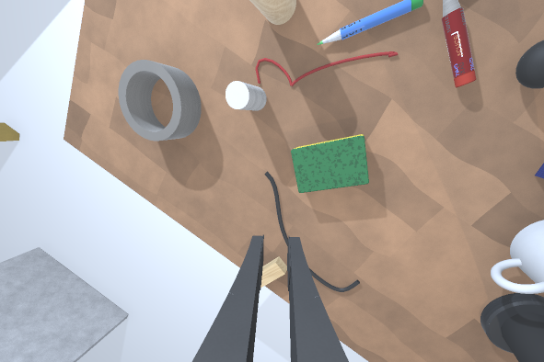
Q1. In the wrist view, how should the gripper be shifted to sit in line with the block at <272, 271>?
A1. left by 0.010m / down by 0.198m

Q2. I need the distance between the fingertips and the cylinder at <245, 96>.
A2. ~0.217m

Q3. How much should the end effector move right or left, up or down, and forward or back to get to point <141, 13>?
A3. left by 0.194m / up by 0.160m / forward by 0.327m

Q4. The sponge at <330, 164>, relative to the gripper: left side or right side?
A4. right

